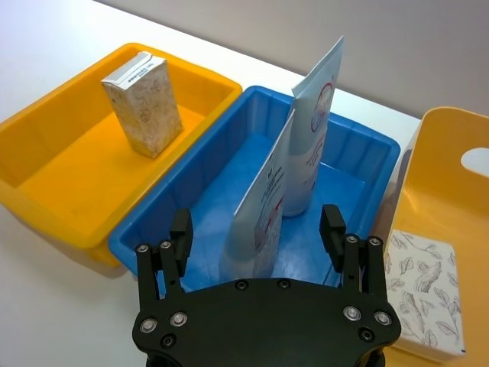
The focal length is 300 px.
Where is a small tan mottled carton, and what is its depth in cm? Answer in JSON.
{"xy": [144, 102], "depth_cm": 30.3}
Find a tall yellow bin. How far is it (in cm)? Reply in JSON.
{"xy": [451, 176], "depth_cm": 30.9}
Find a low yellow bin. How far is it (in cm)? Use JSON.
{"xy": [60, 184], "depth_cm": 33.6}
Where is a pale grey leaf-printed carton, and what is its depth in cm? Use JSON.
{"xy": [421, 294], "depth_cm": 25.2}
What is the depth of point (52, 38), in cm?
50.8
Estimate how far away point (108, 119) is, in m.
0.392
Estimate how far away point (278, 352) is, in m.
0.093
